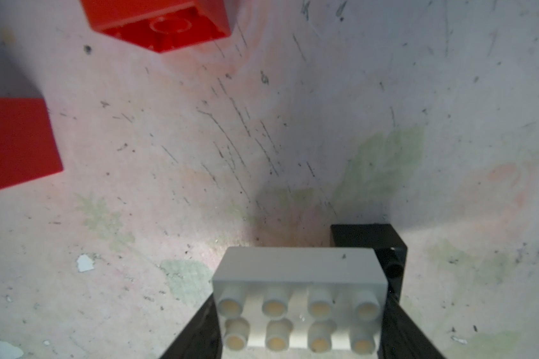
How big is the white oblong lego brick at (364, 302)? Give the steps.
Physical size ≈ 1.1 cm
Opposite edges: (360, 290), (370, 320)
Size in pixels = √((370 - 360)² + (320 - 290)²) = 32 px
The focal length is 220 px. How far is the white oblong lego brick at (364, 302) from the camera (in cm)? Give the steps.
Depth = focal length · physical size / size in pixels = 220 · 1.1 / 32 = 7.6 cm
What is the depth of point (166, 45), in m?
0.09
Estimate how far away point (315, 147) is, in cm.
10.2
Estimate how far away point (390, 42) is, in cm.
8.9
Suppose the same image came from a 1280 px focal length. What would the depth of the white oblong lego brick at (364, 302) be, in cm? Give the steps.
Depth = focal length · physical size / size in pixels = 1280 · 1.1 / 32 = 44.0 cm
